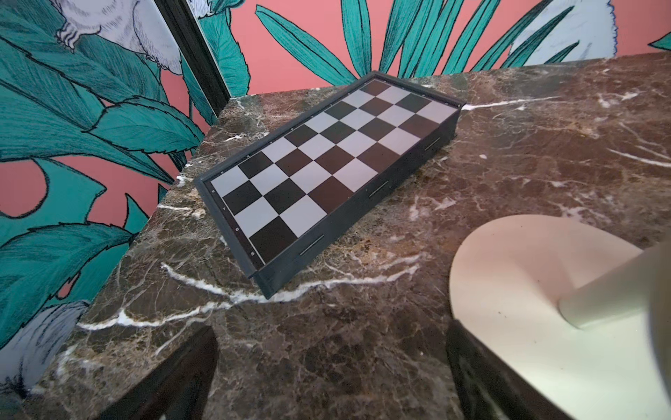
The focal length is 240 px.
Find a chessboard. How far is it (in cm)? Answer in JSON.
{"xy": [276, 193], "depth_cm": 19.9}
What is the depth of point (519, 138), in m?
0.245
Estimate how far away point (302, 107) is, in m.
0.354
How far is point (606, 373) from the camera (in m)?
0.124
